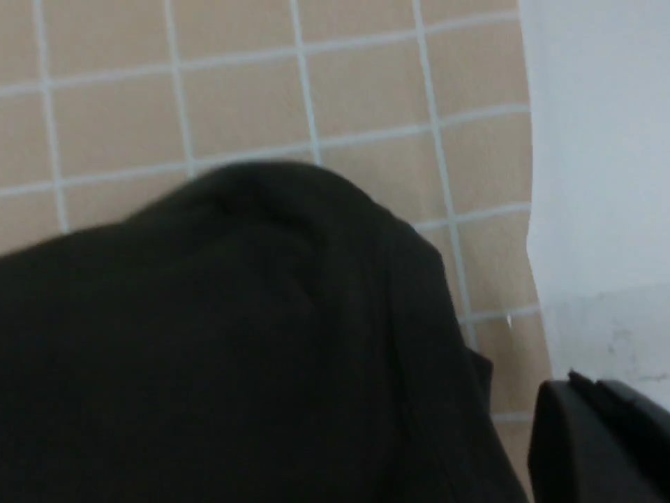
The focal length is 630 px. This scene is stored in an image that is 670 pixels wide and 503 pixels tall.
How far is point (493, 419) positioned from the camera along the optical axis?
239 millimetres

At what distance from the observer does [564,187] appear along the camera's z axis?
0.799ft

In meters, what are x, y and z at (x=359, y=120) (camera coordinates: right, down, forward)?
(0.009, -0.050, 0.244)

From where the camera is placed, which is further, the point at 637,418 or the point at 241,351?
the point at 241,351

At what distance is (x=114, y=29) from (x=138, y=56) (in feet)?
0.046

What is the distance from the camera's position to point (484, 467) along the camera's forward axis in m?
0.214

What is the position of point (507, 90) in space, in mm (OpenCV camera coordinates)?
(67, -62, 246)

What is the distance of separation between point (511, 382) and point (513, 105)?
106 mm

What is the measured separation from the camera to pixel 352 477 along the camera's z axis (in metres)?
0.217

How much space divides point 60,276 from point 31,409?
0.046 m

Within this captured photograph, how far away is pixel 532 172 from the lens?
0.244m

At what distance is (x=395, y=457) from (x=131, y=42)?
0.595 feet

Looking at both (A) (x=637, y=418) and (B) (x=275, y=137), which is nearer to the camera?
(A) (x=637, y=418)

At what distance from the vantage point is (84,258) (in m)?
0.228

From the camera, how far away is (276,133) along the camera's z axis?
9.56 inches

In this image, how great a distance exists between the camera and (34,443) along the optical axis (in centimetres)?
22.0

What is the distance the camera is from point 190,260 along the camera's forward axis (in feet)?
0.741

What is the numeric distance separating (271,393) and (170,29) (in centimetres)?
14.2

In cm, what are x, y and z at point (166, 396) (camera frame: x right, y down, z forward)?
(-5.8, 5.0, 21.9)

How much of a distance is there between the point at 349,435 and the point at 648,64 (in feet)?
0.601
